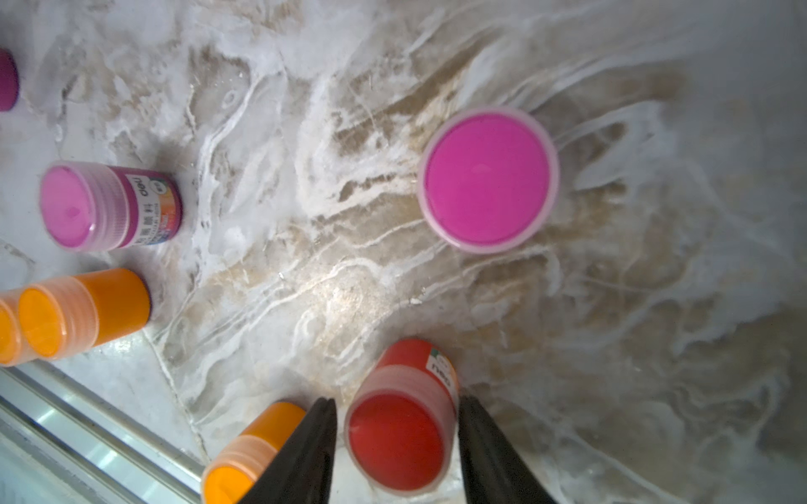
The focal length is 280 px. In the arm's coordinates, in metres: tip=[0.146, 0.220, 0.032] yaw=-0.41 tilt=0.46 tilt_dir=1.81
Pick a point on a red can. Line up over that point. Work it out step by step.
Red can: pixel (397, 446)
Going straight down, the gripper lands at: (399, 411)
Error right in the image ~ 0.004 m
Error up in the image ~ -0.001 m
Image right, in the arm's axes = (cos(yaw), sin(yaw)) = (cos(-0.41), sin(-0.41)) = (0.917, -0.399)
Image up, in the arm's axes = (-sin(yaw), cos(yaw)) = (0.399, 0.917)
Move = error right * image right + error up * image up = 0.004 * (0.917, -0.399) + (-0.001) * (0.399, 0.917) = (0.003, -0.003) m
Target = tip + move = (0.146, 0.220) + (0.003, -0.003) = (0.149, 0.217) m
Length of the move = sqrt(0.003**2 + (-0.003)**2) = 0.004 m
Lined up to begin with (within 0.02 m)? 0.004 < 0.02, so yes
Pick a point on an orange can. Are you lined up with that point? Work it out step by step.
Orange can: pixel (248, 453)
Going straight down, the gripper lands at: (399, 411)
Error right in the image ~ -0.057 m
Error up in the image ~ -0.022 m
Image right, in the arm's axes = (cos(yaw), sin(yaw)) = (cos(-0.41), sin(-0.41)) = (0.917, -0.399)
Image up, in the arm's axes = (-sin(yaw), cos(yaw)) = (0.399, 0.917)
Move = error right * image right + error up * image up = -0.057 * (0.917, -0.399) + (-0.022) * (0.399, 0.917) = (-0.061, 0.003) m
Target = tip + move = (0.146, 0.220) + (-0.061, 0.003) = (0.085, 0.223) m
Length of the move = sqrt((-0.061)**2 + 0.003**2) = 0.061 m
Lined up (within 0.02 m)? 0.061 >= 0.02, so no
